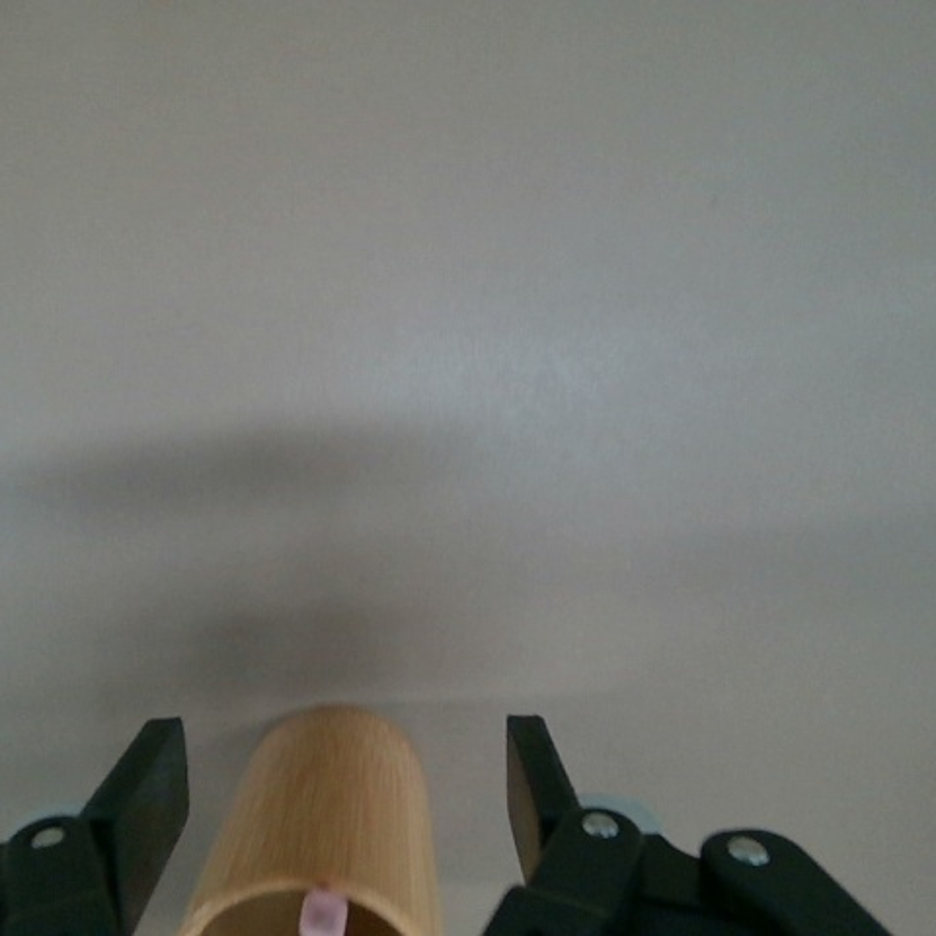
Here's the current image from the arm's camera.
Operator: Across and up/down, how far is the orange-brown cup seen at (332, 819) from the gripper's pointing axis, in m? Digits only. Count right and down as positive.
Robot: -0.008, 0.059
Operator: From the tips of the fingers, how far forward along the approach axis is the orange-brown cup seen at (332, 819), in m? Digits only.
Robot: 0.068
